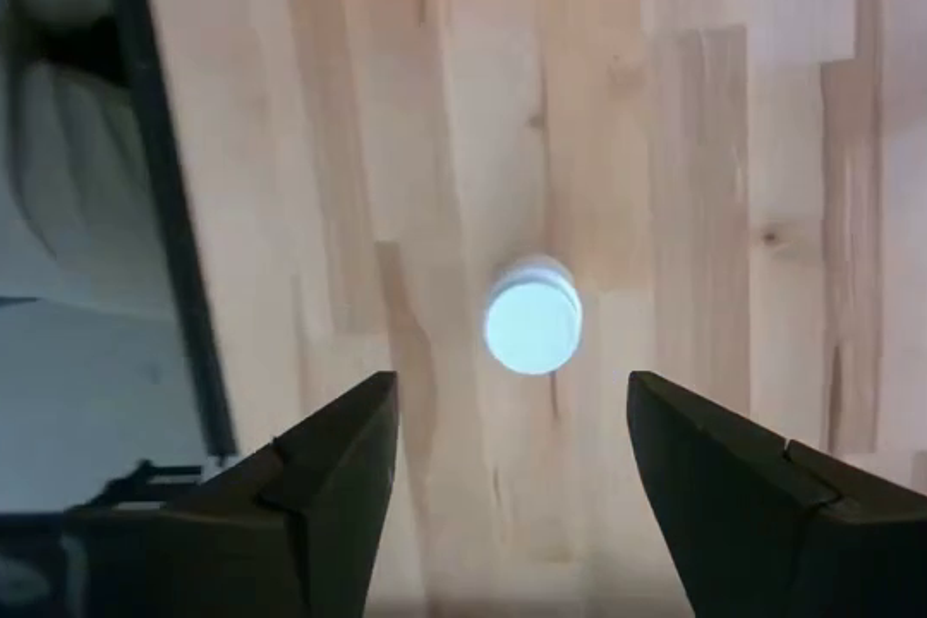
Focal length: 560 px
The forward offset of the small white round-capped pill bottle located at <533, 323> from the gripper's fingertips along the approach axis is 10 centimeters.
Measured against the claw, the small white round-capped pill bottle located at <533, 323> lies right.
